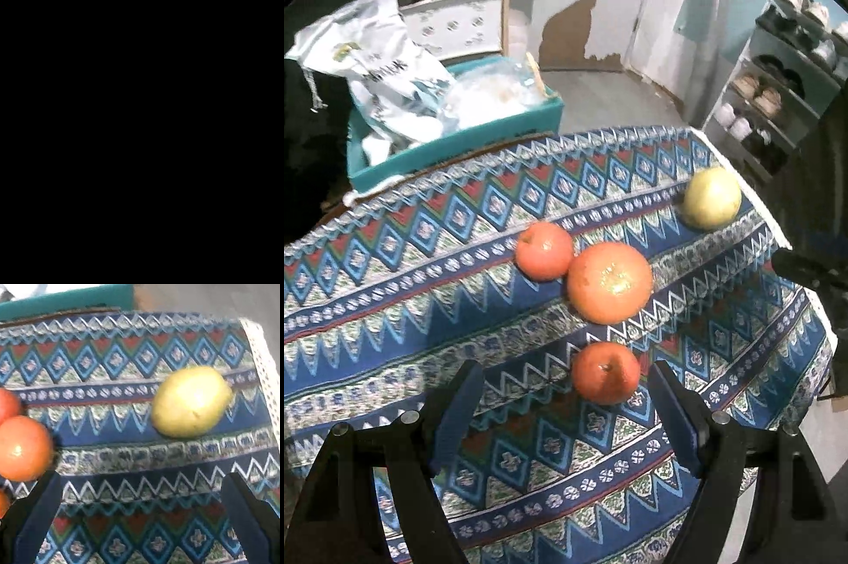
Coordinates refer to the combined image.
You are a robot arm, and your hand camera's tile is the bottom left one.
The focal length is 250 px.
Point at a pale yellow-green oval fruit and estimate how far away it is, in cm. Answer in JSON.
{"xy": [192, 401], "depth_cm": 20.8}
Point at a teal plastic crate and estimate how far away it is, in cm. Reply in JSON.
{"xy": [49, 301], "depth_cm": 39.5}
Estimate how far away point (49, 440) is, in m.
0.217
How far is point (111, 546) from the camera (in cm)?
20.2
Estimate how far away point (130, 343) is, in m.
0.299
